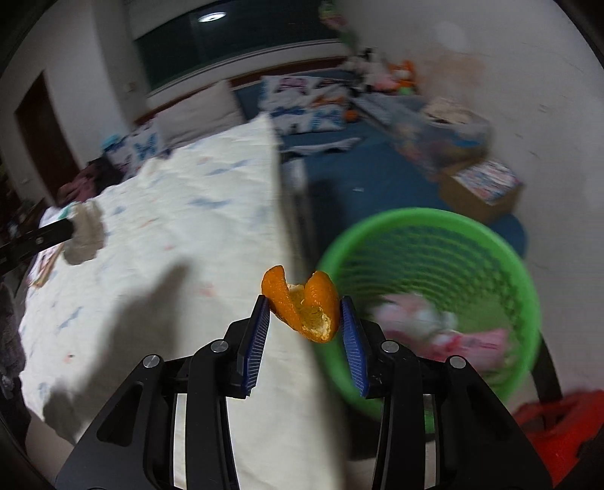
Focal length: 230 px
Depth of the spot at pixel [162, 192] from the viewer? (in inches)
I'd estimate 15.9 in.
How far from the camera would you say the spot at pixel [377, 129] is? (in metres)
Roughly 1.184 m from the viewpoint.
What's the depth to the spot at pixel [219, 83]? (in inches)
It's about 47.5 in away.
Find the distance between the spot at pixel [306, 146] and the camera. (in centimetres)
I'd estimate 110.6 cm.
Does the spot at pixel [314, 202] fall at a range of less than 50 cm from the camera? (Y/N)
N
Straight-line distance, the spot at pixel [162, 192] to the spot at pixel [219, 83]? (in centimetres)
approx 128.4 cm
